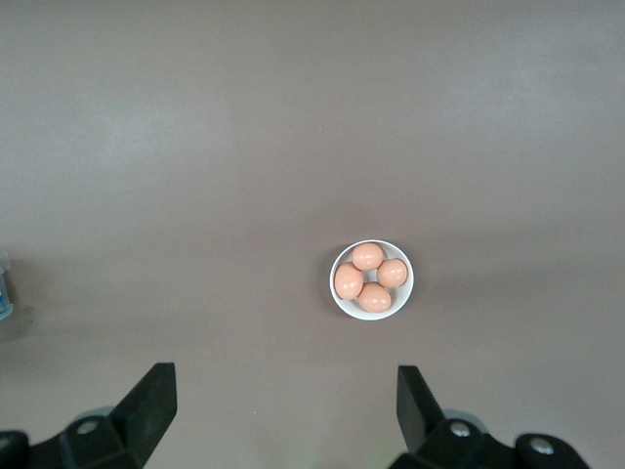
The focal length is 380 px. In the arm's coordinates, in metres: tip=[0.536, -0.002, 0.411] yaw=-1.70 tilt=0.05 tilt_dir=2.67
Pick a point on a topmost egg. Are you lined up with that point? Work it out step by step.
Topmost egg: at (367, 254)
Spot straight below the gripper: (309, 231)
Gap right in the image ≈ 0.083 m
Gap up in the image ≈ -0.026 m
Image right, in the arm's axes = (cos(yaw), sin(yaw)) = (cos(-1.70), sin(-1.70)) = (-0.129, -0.992)
Image up, in the arm's axes = (-sin(yaw), cos(yaw)) = (0.992, -0.129)
Move = gap right × image right + gap up × image up = 0.083 × (-0.129, -0.992) + (-0.026) × (0.992, -0.129) = (-0.036, -0.079) m
New position = tip + move = (0.536, -0.002) + (-0.036, -0.079) = (0.500, -0.081) m
Length of the move = √((-0.036)² + (-0.079)²) = 0.087 m
Lined up (within 0.02 m)? 0.087 ≥ 0.02, so no
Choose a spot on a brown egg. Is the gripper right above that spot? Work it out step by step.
Brown egg: at (374, 298)
Spot straight below the gripper: (309, 231)
Gap right in the image ≈ 0.092 m
Gap up in the image ≈ -0.086 m
Image right, in the arm's axes = (cos(yaw), sin(yaw)) = (cos(-1.70), sin(-1.70)) = (-0.129, -0.992)
Image up, in the arm's axes = (-sin(yaw), cos(yaw)) = (0.992, -0.129)
Move = gap right × image right + gap up × image up = 0.092 × (-0.129, -0.992) + (-0.086) × (0.992, -0.129) = (-0.097, -0.080) m
New position = tip + move = (0.536, -0.002) + (-0.097, -0.080) = (0.439, -0.082) m
Length of the move = √((-0.097)² + (-0.080)²) = 0.126 m
Lined up (within 0.02 m)? 0.126 ≥ 0.02, so no
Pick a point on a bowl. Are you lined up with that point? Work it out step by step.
Bowl: at (400, 293)
Spot straight below the gripper: (309, 231)
Gap right in the image ≈ 0.133 m
Gap up in the image ≈ -0.087 m
Image right, in the arm's axes = (cos(yaw), sin(yaw)) = (cos(-1.70), sin(-1.70)) = (-0.129, -0.992)
Image up, in the arm's axes = (-sin(yaw), cos(yaw)) = (0.992, -0.129)
Move = gap right × image right + gap up × image up = 0.133 × (-0.129, -0.992) + (-0.087) × (0.992, -0.129) = (-0.103, -0.121) m
New position = tip + move = (0.536, -0.002) + (-0.103, -0.121) = (0.433, -0.123) m
Length of the move = √((-0.103)² + (-0.121)²) = 0.159 m
Lined up (within 0.02 m)? 0.159 ≥ 0.02, so no
